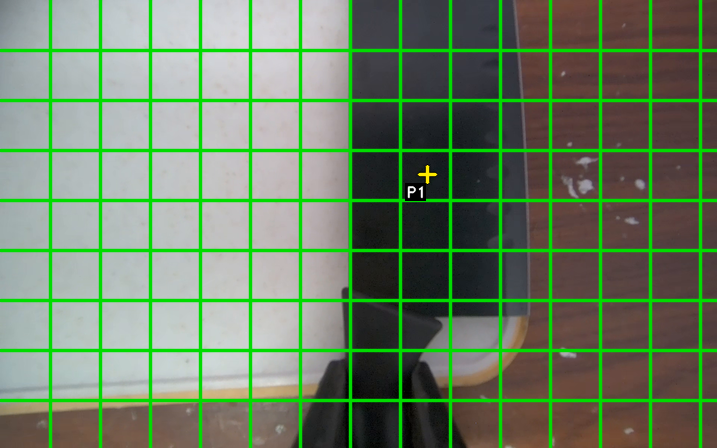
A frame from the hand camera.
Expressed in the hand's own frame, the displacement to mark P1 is 2 centimetres to the right, 6 centimetres up and 3 centimetres forward.
